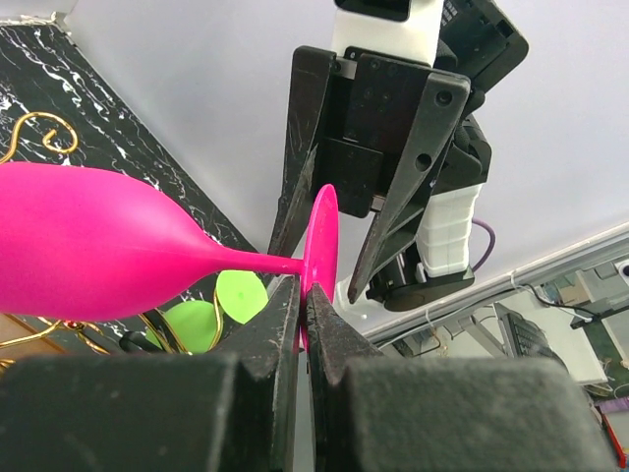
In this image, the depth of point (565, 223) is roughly 29.2 inches.
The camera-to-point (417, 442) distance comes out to 1.1 inches.
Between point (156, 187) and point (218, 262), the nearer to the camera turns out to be point (218, 262).
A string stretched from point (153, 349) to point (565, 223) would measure 30.0 inches.
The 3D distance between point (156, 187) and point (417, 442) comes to 33.3 inches.
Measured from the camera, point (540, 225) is 29.8 inches away.
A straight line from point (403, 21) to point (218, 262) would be 6.1 inches long.
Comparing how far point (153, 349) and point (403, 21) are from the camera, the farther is point (153, 349).
